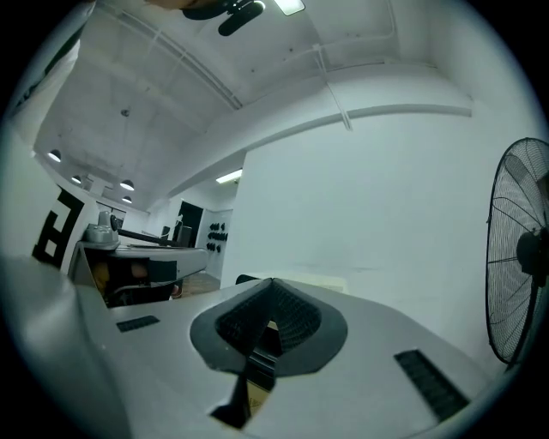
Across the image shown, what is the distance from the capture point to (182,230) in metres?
1.623

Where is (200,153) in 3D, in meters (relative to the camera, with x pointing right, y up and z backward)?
(-1.321, 1.108, -2.027)

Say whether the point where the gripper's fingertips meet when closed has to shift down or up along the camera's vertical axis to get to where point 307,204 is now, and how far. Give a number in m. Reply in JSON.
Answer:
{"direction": "up", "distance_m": 0.116}

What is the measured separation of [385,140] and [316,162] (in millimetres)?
504

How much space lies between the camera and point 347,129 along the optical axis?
78.0cm

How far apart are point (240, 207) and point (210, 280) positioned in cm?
308.6

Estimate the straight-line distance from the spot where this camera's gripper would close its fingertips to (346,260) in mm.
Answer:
636

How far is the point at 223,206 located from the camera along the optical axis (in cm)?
398.0

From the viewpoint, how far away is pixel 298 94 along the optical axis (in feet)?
3.824

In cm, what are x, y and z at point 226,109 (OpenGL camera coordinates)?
(-87.6, 197.0, -195.5)

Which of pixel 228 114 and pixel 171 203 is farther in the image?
pixel 171 203

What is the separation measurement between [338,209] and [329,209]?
4.8 centimetres

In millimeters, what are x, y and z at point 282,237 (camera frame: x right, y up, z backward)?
(56, -148, -810)

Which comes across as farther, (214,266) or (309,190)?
(214,266)

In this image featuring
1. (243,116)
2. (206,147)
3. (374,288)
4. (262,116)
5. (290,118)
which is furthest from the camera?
(206,147)

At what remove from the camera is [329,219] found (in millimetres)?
694

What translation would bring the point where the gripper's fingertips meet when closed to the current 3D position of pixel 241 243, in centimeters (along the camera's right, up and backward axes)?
(-24.2, -17.3, -86.4)

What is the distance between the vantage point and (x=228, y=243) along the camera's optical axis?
1.043 metres

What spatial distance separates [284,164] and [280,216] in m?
0.432

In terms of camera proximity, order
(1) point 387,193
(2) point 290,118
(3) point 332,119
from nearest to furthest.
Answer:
(1) point 387,193 < (3) point 332,119 < (2) point 290,118

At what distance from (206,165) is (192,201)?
8.209 ft

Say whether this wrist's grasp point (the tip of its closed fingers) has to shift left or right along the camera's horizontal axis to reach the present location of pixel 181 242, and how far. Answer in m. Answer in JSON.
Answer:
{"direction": "left", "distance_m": 1.300}

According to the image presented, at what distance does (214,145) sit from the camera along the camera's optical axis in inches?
70.02

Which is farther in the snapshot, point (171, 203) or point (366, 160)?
point (171, 203)

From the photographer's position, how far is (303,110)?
1.019 meters

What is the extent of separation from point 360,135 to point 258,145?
929 millimetres

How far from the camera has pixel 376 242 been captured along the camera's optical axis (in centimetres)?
53.6
